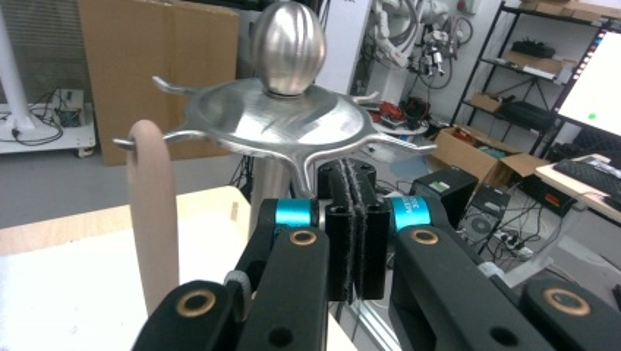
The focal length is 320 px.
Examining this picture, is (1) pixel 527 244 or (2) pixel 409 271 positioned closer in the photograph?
(2) pixel 409 271

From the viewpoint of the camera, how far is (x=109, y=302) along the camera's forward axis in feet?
1.495

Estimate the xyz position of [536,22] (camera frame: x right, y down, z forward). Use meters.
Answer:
(1.704, -1.151, 2.385)

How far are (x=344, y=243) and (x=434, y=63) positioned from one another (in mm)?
2871

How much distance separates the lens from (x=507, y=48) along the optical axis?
8.426 feet

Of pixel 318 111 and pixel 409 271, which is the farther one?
pixel 318 111

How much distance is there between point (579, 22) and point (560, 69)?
0.997 feet

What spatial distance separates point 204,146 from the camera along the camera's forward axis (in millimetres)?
1987

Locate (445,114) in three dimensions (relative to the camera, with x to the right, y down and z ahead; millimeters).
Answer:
(1279, -569, 3012)

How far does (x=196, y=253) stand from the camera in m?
0.560

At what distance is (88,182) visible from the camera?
63.46 inches

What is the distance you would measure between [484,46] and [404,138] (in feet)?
3.105

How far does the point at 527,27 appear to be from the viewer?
2.436 m

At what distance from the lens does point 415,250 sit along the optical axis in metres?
0.065

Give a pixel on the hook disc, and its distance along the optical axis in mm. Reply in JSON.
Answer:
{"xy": [270, 120], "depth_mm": 125}

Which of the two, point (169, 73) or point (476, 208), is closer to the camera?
point (476, 208)

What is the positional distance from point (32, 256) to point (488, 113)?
9.538 feet

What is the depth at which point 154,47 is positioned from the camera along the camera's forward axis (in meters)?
1.579
